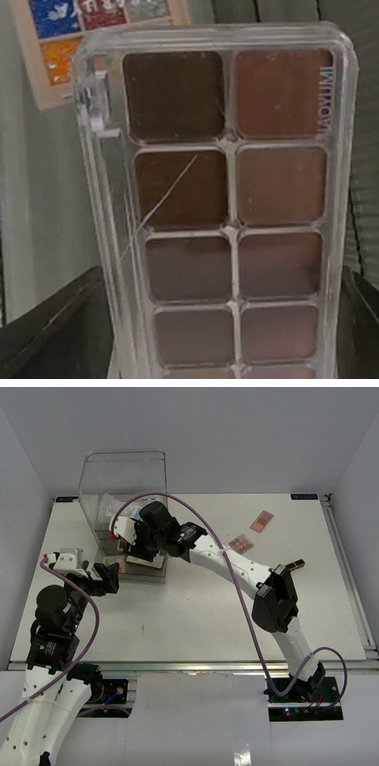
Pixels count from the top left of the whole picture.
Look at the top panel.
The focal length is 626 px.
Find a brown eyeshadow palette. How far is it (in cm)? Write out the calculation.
Position in the image: (223, 254)
Endpoints: (102, 262), (341, 254)
Size in pixels = sqrt((341 - 102)^2 + (262 - 254)^2) = 239 px
Real size ≈ 5.0 cm
Distance = focal length * real size / size in pixels = 626 * 5.0 / 239 = 13.1 cm
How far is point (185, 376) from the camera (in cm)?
14.4
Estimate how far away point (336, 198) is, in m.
0.127
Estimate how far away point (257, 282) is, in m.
0.135
